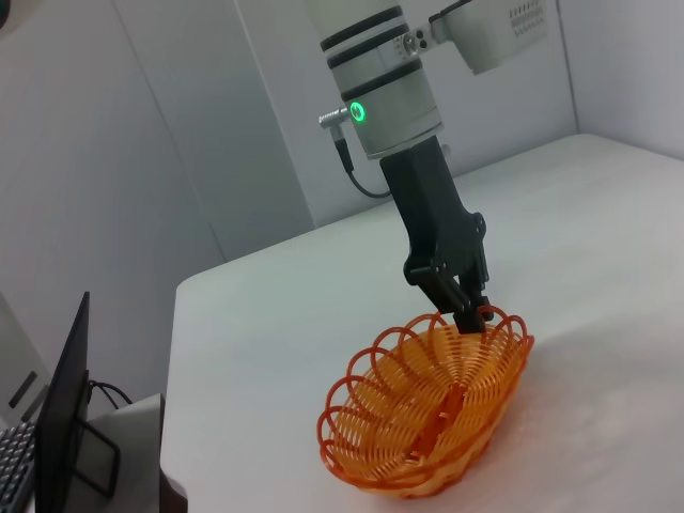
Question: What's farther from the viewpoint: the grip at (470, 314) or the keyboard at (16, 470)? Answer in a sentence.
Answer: Comparing the grip at (470, 314) with the keyboard at (16, 470), the object at greater depth is the keyboard.

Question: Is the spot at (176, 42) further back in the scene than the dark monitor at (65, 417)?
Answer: Yep

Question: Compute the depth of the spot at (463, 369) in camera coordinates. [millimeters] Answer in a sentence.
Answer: Along the camera's viewing axis, the spot at (463, 369) is 489 millimeters out.

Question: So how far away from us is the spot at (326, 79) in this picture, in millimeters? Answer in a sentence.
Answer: The estimated depth of the spot at (326, 79) from the camera is 834 millimeters.

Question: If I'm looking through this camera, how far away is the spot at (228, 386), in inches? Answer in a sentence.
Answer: The estimated depth of the spot at (228, 386) from the camera is 22.9 inches.

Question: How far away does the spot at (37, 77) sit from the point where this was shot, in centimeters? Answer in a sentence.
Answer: The distance from the camera to the spot at (37, 77) is 113.5 centimeters.

